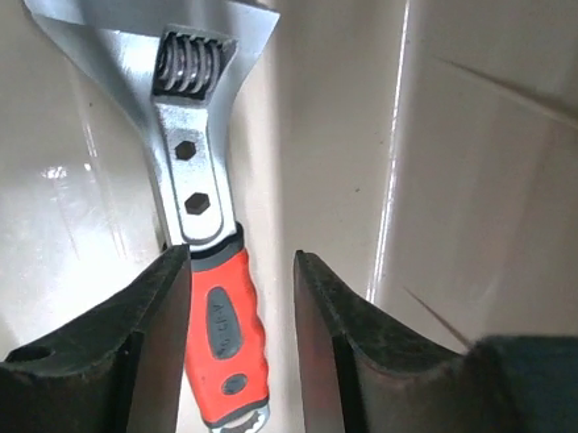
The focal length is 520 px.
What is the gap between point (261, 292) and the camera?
0.216 m

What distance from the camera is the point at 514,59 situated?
5.74 inches

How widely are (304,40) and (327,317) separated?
0.096 meters

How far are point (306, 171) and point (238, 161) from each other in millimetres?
29

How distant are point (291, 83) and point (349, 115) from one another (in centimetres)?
2.8

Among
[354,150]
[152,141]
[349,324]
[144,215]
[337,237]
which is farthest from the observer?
[337,237]

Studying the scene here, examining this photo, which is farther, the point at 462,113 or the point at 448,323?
the point at 448,323

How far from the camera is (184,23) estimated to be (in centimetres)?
12.5

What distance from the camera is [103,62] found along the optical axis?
12.3 centimetres

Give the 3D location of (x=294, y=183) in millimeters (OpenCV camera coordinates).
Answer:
(2, -12, 189)

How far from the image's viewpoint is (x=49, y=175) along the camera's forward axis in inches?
5.70

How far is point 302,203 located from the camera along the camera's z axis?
0.647 feet

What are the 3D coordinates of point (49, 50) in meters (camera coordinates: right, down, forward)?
(-0.061, -0.042, 0.125)

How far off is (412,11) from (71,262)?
0.453 feet

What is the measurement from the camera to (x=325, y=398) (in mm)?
90

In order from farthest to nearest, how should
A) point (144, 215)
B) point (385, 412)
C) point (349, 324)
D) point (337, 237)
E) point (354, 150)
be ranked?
point (337, 237)
point (354, 150)
point (144, 215)
point (349, 324)
point (385, 412)

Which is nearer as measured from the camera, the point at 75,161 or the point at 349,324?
the point at 349,324

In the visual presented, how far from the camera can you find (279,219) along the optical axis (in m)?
0.196

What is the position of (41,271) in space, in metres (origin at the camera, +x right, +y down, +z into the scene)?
(-0.080, 0.018, 0.162)

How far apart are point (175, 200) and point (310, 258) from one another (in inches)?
2.00

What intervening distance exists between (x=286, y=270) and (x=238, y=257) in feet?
0.122

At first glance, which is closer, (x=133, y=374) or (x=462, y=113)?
(x=133, y=374)

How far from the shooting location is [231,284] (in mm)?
186
